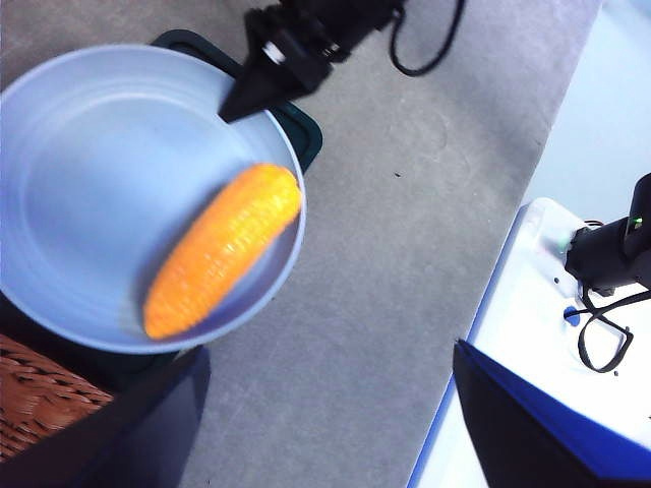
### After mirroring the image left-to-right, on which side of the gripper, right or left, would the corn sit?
Right

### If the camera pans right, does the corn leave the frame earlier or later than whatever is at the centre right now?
Earlier

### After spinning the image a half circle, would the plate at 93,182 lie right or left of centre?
Right

